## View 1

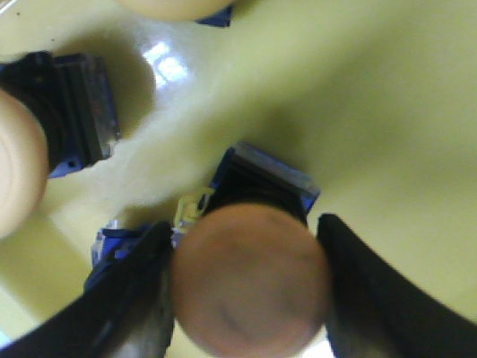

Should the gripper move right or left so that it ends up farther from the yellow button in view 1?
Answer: Right.
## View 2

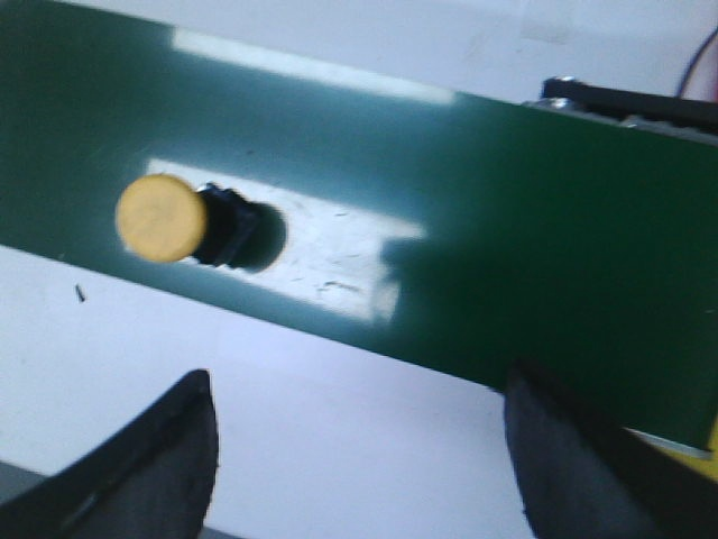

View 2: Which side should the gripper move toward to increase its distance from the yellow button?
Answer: Right.
